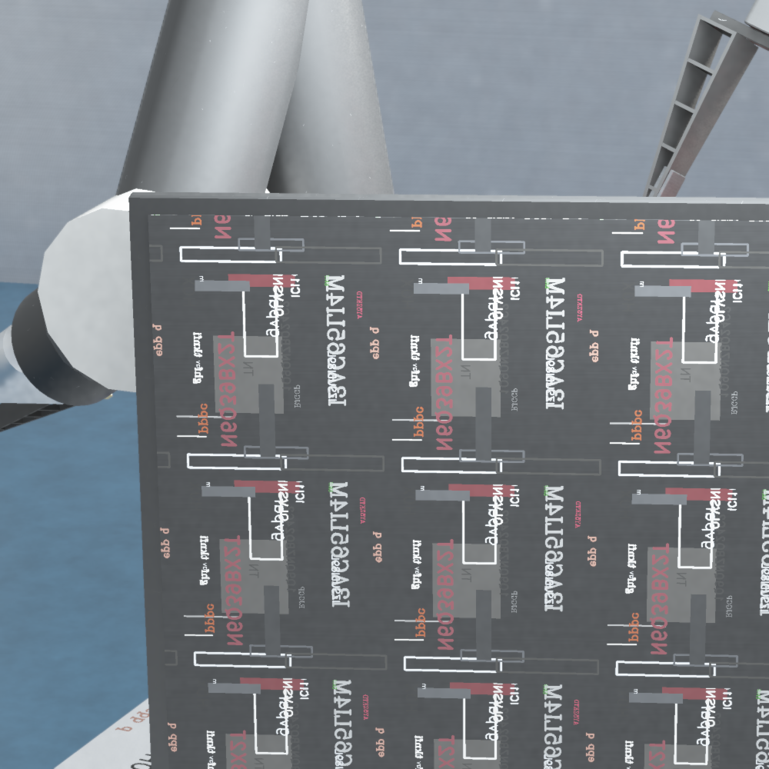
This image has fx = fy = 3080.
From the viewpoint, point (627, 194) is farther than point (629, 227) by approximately 3.66 metres.
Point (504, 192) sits 5.13 metres from the camera.
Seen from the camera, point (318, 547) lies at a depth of 1.49 metres.
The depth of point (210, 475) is 1.48 metres.
